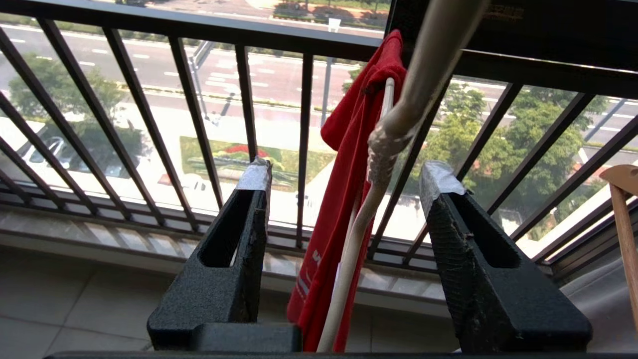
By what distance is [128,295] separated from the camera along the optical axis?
4.512 ft

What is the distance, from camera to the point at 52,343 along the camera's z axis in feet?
4.171

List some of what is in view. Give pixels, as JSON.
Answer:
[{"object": "wire hanger", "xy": [359, 225]}]

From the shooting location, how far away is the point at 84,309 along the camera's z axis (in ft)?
4.414

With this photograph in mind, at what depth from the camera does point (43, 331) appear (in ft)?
4.248

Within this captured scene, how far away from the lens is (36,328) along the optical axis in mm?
1304

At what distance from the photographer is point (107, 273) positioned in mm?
1431

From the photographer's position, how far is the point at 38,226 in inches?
51.05
